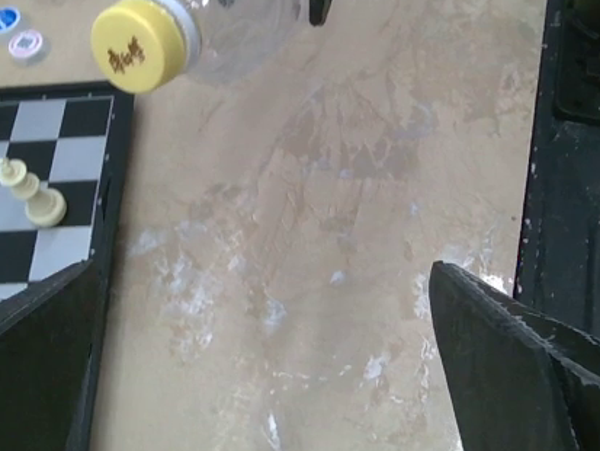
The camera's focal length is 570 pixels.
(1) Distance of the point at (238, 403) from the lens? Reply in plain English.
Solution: The camera is 335 mm from the point at (238, 403).
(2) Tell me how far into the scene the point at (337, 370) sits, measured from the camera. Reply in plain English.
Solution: Close to 341 mm.
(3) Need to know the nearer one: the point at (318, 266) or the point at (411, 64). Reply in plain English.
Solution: The point at (318, 266) is in front.
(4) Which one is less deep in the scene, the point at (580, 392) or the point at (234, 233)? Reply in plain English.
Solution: The point at (580, 392), I think.
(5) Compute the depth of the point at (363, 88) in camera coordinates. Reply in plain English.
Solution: Looks like 429 mm.
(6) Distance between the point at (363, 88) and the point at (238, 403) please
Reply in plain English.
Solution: Roughly 243 mm in a straight line.
